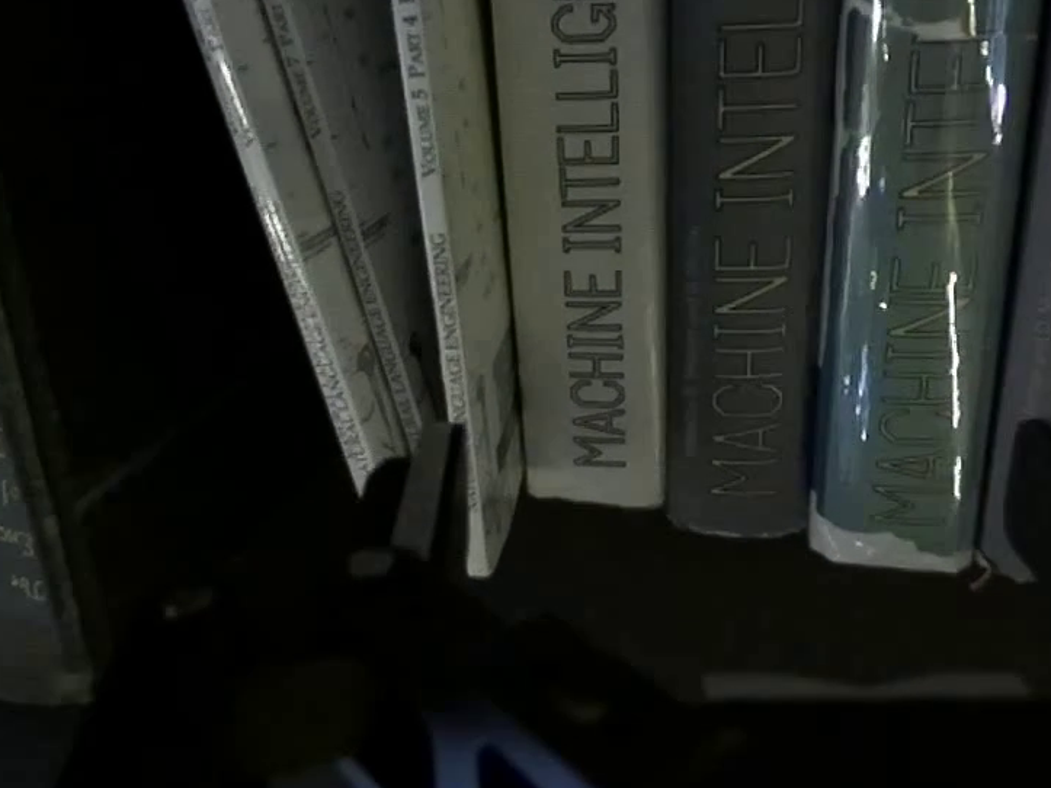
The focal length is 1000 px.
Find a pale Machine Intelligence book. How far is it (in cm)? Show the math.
Position in the image: (582, 169)
Edge pixels: (502, 158), (663, 154)
Size in the image = √((663 − 502)² + (158 − 154)²) = 161 px
Physical size ≈ 4.0 cm
Distance = focal length × physical size ÷ size in the image = 1000 × 4.0 ÷ 161 = 24.8 cm
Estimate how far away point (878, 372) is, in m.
0.253
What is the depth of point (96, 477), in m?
0.248
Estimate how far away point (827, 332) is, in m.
0.254
